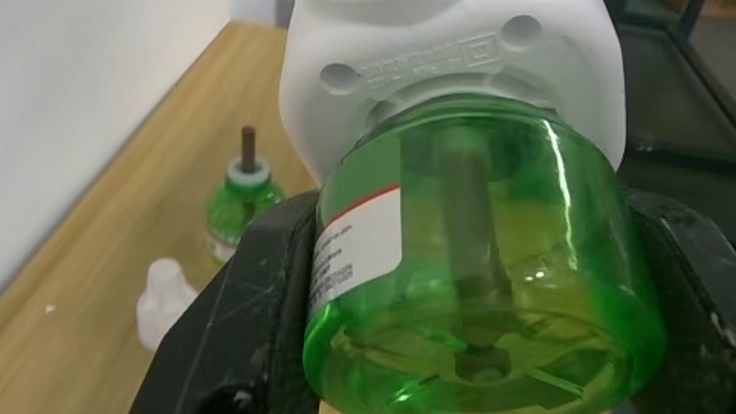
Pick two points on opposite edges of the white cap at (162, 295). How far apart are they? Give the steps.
Physical span: about 3.3 cm
Opposite edges: (137, 328), (182, 270)
Apparent span = sqrt((182 - 137)^2 + (328 - 270)^2) = 73 px
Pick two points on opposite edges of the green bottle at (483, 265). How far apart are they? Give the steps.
Physical span: about 3.9 cm
Opposite edges: (313, 265), (645, 265)
Apparent span = 645 - 313 = 332 px
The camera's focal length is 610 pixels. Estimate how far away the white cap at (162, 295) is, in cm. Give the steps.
Depth = focal length * physical span / apparent span = 610 * 3.3 / 73 = 27.6 cm
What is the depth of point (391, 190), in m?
0.071
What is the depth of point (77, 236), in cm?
33.1
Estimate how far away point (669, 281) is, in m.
0.069
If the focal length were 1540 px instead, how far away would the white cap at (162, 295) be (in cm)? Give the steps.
Depth = focal length * physical span / apparent span = 1540 * 3.3 / 73 = 69.6 cm
